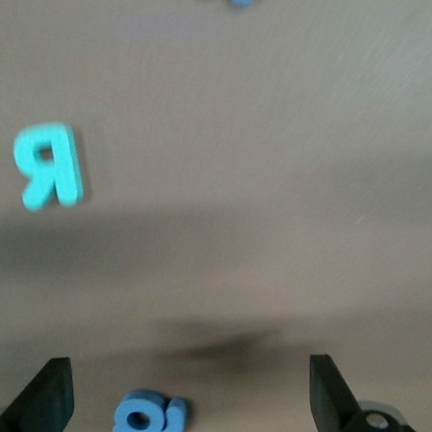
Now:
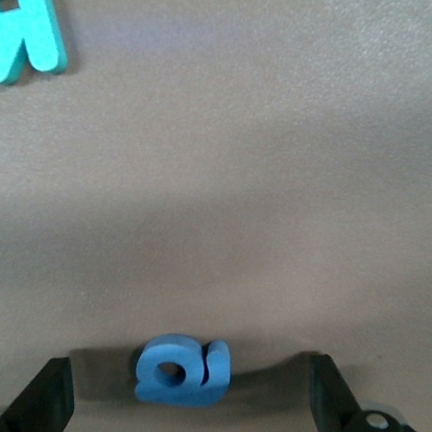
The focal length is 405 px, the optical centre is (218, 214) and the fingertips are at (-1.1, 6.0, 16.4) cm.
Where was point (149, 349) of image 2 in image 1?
[125, 401]
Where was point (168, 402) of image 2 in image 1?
out of view
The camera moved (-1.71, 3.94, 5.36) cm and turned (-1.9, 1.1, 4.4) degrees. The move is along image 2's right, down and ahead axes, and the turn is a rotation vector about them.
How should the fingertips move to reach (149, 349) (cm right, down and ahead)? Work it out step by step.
Match in image 1: (125, 401)
Lens distortion: small
Without the rotation = (125, 401) rotated by (1.9, -1.1, -4.4) degrees = (132, 392)
Disparity in y = 392 - 349 = 43 px
Pixels from centre = 392 - 214 = 178 px
Depth = (focal length * move down - pixels from centre * move ahead) / disparity = (405 * 3.94 - 178 * 5.36) / 43 = (1595.7 - 954.08) / 43 = 641.62 / 43 = 14.9 cm
Right of the camera = (x - centre x) * depth / focal length = (149 - 218) * 14.9 / 405 = -2.5 cm
Down from the camera = (y - centre y) * depth / focal length = (349 - 214) * 14.9 / 405 = 5.0 cm
Offset = (right, down, depth) - fingertips = (-2.5, 5.0, 14.9) - (-1.1, 6.0, 16.4) = (-1.4, -1.0, -1.5) cm
Between the fingers? maybe
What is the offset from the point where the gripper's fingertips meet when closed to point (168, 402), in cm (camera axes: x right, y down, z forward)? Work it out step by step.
Match in image 1: out of view, so can't triangulate
Depth ≈ 14.4 cm
Right of the camera = (x - centre x) * depth / focal length = (168 - 218) * 14.4 / 405 = -1.8 cm
Down from the camera = (y - centre y) * depth / focal length = (402 - 214) * 14.4 / 405 = 6.7 cm
Offset = (right, down, depth) - fingertips = (-1.8, 6.7, 14.4) - (-1.1, 6.0, 16.4) = (-0.7, 0.7, -2.0) cm
Between the fingers? yes
